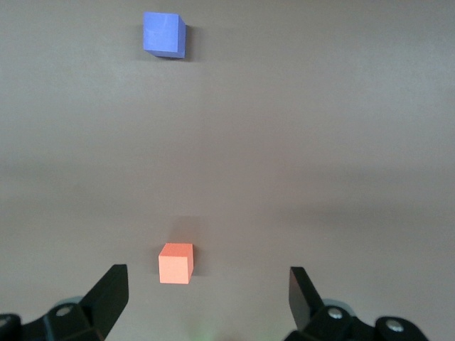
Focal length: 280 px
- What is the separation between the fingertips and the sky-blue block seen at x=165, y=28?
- Distance from the fingertips to the sky-blue block seen at x=165, y=28: 429 millimetres.
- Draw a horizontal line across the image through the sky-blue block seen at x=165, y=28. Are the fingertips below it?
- Yes.
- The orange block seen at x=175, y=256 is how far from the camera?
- The photo places the orange block seen at x=175, y=256 at a depth of 566 millimetres.
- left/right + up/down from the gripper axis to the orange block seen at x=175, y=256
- The sideways and vertical offset from the gripper's axis to the orange block seen at x=175, y=256 is 96 millimetres to the left and 160 millimetres down.
